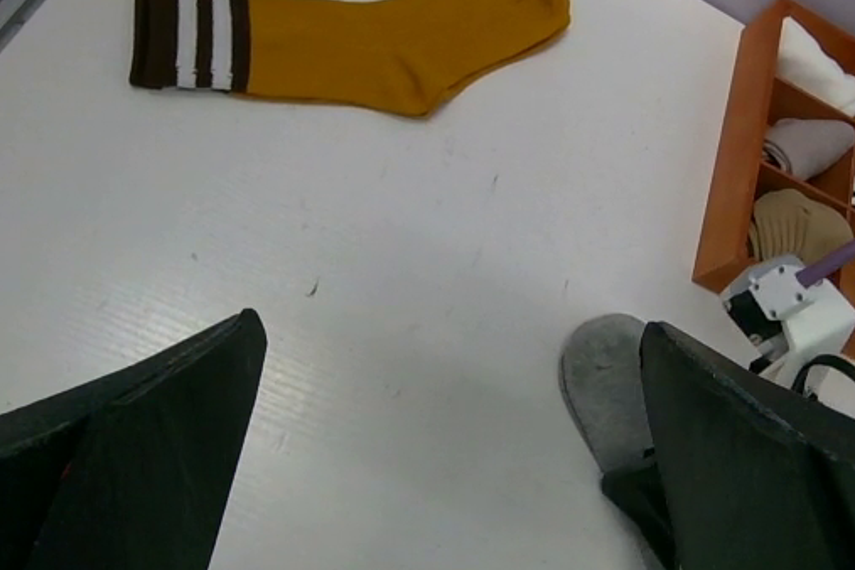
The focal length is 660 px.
Query: Between the striped cuff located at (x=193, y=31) and the grey sock located at (x=601, y=356), which would max() with key set to pixel x return, the grey sock located at (x=601, y=356) or the striped cuff?
1: the grey sock 2: the striped cuff
Result: 1
Query: After a horizontal mirror of the image, is the striped cuff found to the right or left of the grey sock located at (x=601, y=356)?
1: right 2: left
Result: 1
Query: With y pointing up, when moving the mouse from the grey sock located at (x=601, y=356) to the striped cuff, is the vertical offset positive or negative?
1: negative 2: positive
Result: 2
Query: If detections are sorted by top-left-origin y in ascending order, which comes first, the striped cuff or the grey sock located at (x=601, y=356)?
1: the striped cuff 2: the grey sock
Result: 1
